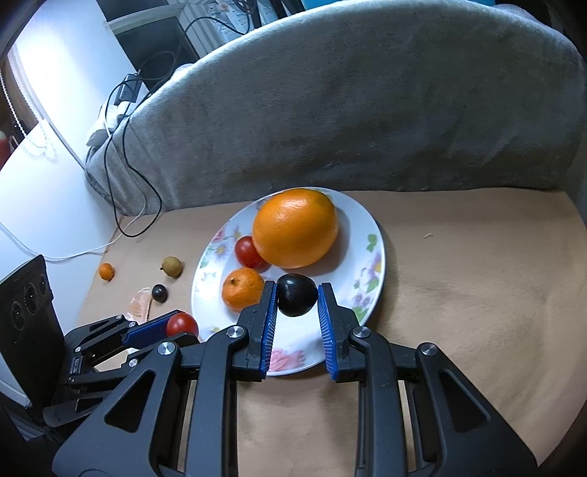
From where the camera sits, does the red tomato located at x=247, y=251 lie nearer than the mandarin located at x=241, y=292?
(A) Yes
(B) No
B

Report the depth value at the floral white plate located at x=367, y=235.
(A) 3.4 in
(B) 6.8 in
B

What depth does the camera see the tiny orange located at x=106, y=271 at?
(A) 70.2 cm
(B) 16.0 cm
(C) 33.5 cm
C

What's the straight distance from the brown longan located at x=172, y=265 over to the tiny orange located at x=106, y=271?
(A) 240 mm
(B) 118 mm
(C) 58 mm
A

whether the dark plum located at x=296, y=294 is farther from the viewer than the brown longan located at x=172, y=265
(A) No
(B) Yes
A

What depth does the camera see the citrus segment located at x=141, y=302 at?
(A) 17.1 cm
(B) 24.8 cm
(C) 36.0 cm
B

